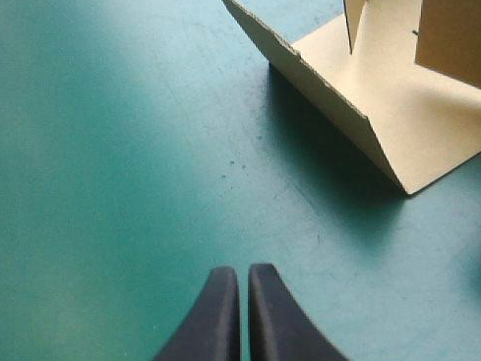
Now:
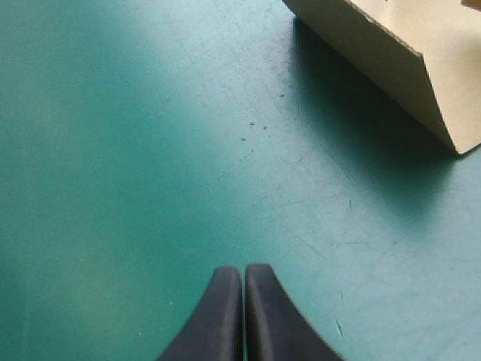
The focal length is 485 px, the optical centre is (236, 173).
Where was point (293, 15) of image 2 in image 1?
[270, 64]
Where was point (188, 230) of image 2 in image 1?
[171, 259]
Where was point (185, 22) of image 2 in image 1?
[171, 64]
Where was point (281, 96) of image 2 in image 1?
[259, 138]
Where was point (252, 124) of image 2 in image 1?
[232, 162]
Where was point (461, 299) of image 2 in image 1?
[412, 325]
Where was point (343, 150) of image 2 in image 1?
[313, 189]
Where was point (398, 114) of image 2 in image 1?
[362, 158]
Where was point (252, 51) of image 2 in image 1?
[233, 95]
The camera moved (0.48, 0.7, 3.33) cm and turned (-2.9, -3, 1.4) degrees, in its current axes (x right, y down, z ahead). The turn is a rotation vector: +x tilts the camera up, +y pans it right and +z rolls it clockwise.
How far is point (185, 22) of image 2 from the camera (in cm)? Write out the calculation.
Same point in image 1: (171, 64)
Lens distortion: small
Without the rotation = (171, 64) rotated by (2.9, 3, -1.4) degrees = (193, 40)
Disparity in y = 40 - 22 = 18 px
Pixels from centre = 40 - 173 = -133 px
Depth = (focal length × move down - pixels from centre × move ahead) / disparity = (485 × 0.7 - (-133) × 3.33) / 18 = (339.5 - (-442.89)) / 18 = 782.39 / 18 = 43.5 cm
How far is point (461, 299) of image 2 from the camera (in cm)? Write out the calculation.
Same point in image 1: (412, 325)
Lens distortion: small
Without the rotation = (412, 325) rotated by (2.9, 3, -1.4) degrees = (442, 297)
Disparity in x = 442 - 461 = -19 px
Pixels from centre = 442 - 236 = 206 px
Depth = (focal length × move right - pixels from centre × move ahead) / disparity = (485 × 0.48 - 206 × 3.33) / (-19) = (232.8 - 685.98) / (-19) = -453.18 / (-19) = 23.9 cm
